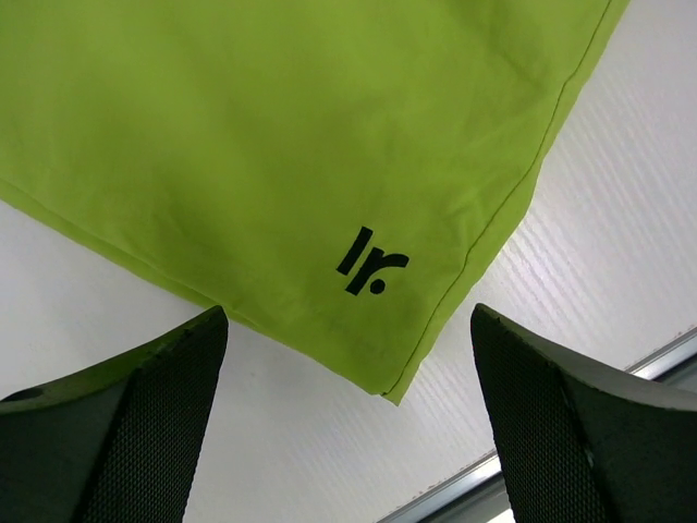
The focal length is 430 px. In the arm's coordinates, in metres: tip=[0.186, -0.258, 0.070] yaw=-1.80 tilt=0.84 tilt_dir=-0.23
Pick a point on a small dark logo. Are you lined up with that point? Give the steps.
Small dark logo: pixel (376, 260)
Going straight down, the gripper lands at: (344, 295)
Gap right in the picture ~ 0.015 m
Gap up in the picture ~ 0.016 m
Picture right, in the arm's axes = (cos(yaw), sin(yaw)) = (cos(-1.80), sin(-1.80)) = (-0.227, -0.974)
Picture up, in the arm's axes = (-sin(yaw), cos(yaw)) = (0.974, -0.227)
Move = gap right * picture right + gap up * picture up = 0.015 * (-0.227, -0.974) + 0.016 * (0.974, -0.227) = (0.012, -0.018) m
Target = tip + move = (0.186, -0.258) + (0.012, -0.018) = (0.198, -0.276) m
Distance to move = sqrt(0.012**2 + (-0.018)**2) = 0.022 m
Lined up (within 0.02 m)? 0.022 >= 0.02, so no
